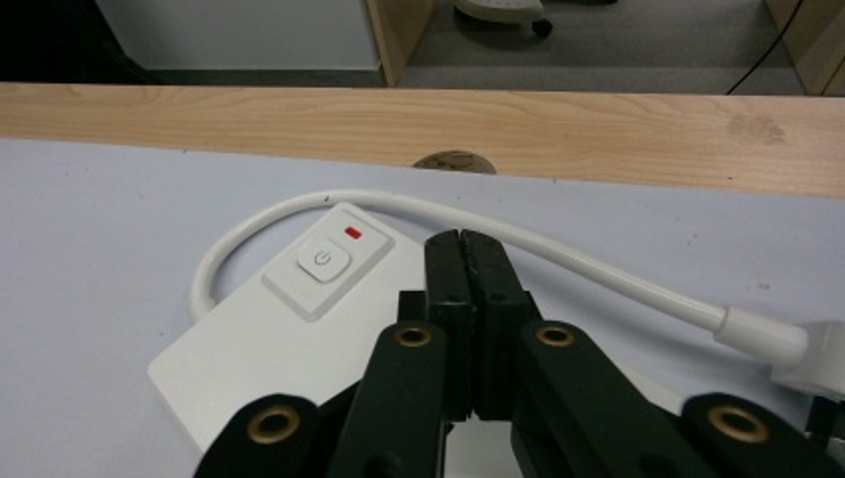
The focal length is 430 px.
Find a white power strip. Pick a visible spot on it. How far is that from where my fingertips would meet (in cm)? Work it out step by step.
Where the fingertips would meet: pixel (455, 263), depth ≈ 11.2 cm
White power strip: pixel (283, 341), depth ≈ 12.6 cm
Forward = object depth - fingertip depth = 12.6 - 11.2 = 1.4 cm
Right of the fingertips ≈ -4.9 cm
Down from the fingertips ≈ 2.3 cm
Distance = sqrt(forward^2 + right^2 + down^2) = sqrt(1.4^2 + (-4.9)^2 + 2.3^2) = 5.6 cm
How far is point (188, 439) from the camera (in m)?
0.137
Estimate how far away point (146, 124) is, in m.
0.312
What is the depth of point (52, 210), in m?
0.226
